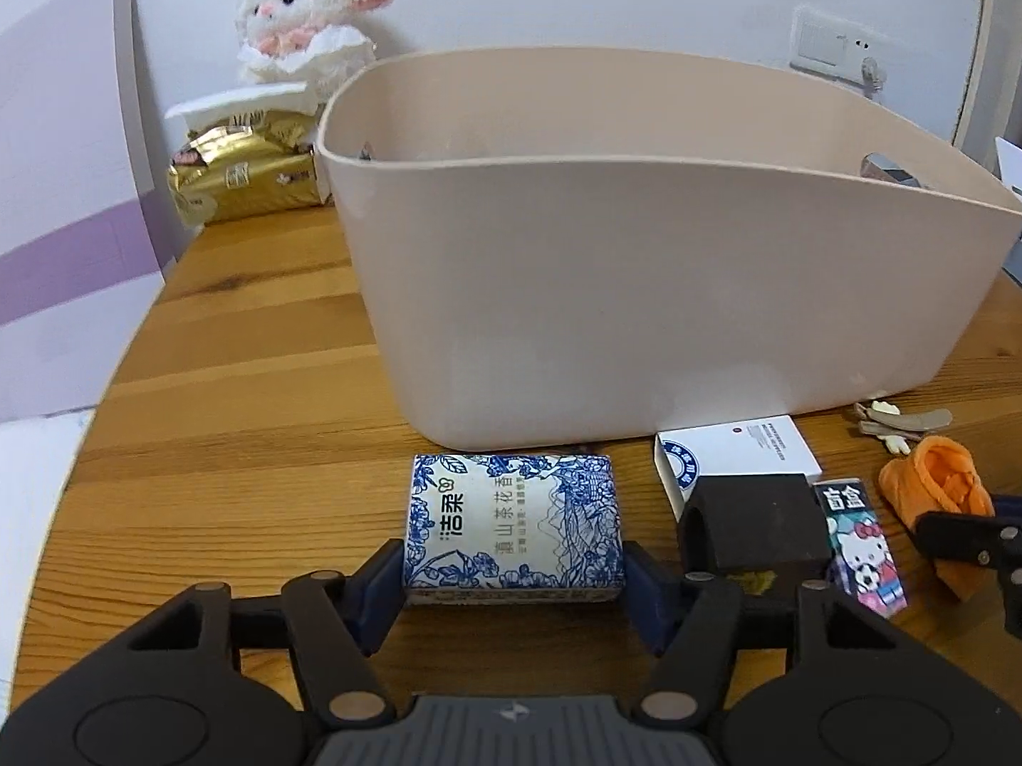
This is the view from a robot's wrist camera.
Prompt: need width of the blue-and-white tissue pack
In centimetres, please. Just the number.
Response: 5.9

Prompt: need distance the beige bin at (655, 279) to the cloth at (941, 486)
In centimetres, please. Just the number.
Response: 14.4

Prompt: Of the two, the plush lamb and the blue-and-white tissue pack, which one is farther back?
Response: plush lamb

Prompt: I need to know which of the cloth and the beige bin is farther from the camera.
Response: cloth

